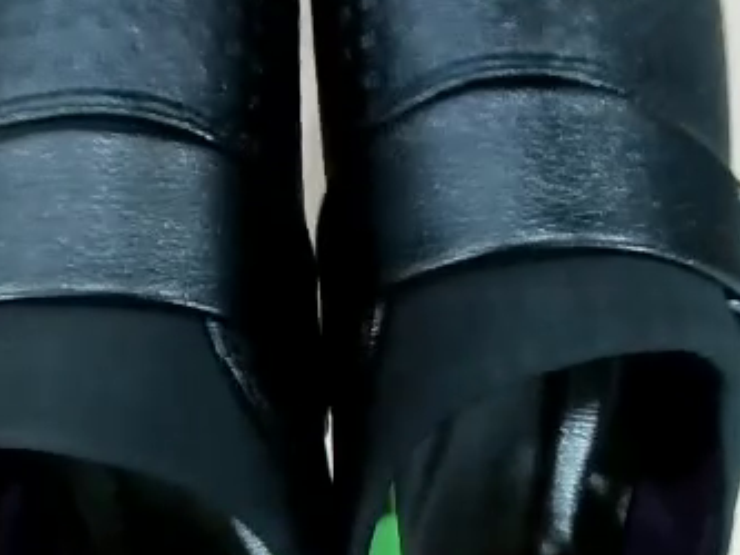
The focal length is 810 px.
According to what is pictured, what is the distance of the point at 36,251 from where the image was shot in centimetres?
9.2

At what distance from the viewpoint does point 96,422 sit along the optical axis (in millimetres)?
88

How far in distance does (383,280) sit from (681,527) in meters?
0.064

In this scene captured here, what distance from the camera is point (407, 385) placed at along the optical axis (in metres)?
0.102

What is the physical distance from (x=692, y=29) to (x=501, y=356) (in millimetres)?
64

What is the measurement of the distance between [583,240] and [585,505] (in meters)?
0.051

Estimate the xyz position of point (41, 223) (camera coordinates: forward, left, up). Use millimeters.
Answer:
(94, 40, 7)

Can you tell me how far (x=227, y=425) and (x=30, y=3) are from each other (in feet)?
0.210

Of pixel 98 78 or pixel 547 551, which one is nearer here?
pixel 98 78

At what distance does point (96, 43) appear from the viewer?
0.101 m

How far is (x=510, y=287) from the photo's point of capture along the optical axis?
0.325 ft

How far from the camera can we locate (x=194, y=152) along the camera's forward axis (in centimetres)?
10.3

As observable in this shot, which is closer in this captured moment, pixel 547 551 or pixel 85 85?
pixel 85 85

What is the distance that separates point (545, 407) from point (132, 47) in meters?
0.081

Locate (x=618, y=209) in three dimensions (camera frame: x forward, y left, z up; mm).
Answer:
(102, -33, 9)

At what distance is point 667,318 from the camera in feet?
0.327

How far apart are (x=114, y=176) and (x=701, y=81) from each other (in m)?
0.089

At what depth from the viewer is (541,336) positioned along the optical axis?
97 millimetres

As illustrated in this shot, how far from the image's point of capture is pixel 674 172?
0.350 ft

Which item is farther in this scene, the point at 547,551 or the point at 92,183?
the point at 547,551

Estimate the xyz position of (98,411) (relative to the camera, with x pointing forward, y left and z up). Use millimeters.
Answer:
(88, 31, -15)
